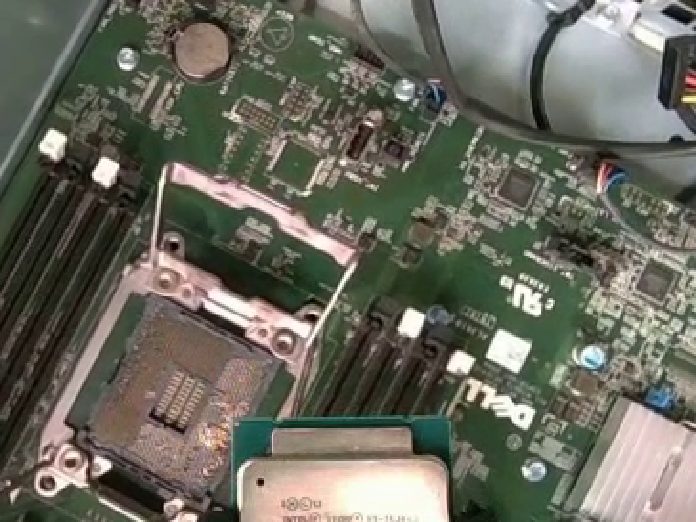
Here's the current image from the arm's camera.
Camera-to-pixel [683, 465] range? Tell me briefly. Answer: I'd say 26.8 centimeters.
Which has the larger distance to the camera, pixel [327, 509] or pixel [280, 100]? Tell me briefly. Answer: The more distant is pixel [280, 100].
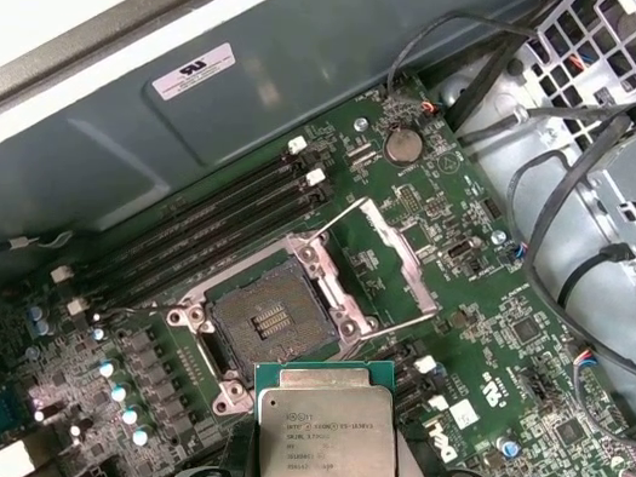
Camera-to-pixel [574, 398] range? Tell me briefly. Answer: I'd say 26.9 centimeters.
